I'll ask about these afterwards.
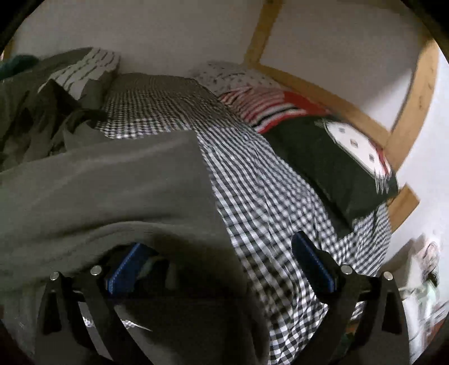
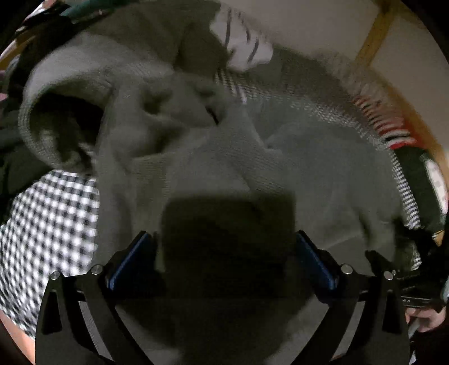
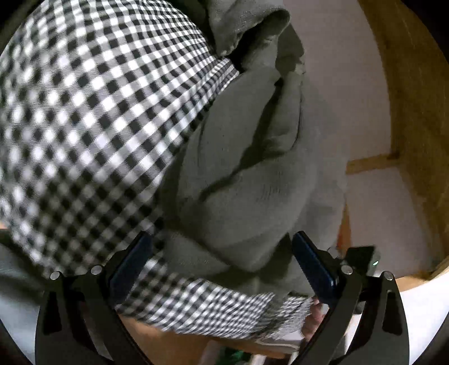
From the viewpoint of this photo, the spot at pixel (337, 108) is 42 inches away.
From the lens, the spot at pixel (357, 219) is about 42 inches away.
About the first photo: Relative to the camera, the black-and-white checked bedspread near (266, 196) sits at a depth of 10 inches.
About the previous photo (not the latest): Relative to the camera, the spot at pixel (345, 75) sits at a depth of 26 inches.
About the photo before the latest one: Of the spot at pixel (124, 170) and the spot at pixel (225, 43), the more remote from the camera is the spot at pixel (225, 43).
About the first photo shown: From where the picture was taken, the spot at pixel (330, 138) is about 14 inches away.
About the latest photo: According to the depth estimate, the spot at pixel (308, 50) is 33 inches from the camera.
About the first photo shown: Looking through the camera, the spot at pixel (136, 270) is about 3 inches away.
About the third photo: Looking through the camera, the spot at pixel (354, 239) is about 39 inches away.
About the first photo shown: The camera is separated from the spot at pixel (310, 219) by 10 inches.
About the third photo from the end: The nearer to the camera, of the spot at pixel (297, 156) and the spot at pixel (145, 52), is the spot at pixel (297, 156).
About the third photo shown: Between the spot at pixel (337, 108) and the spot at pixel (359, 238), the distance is 41 inches.
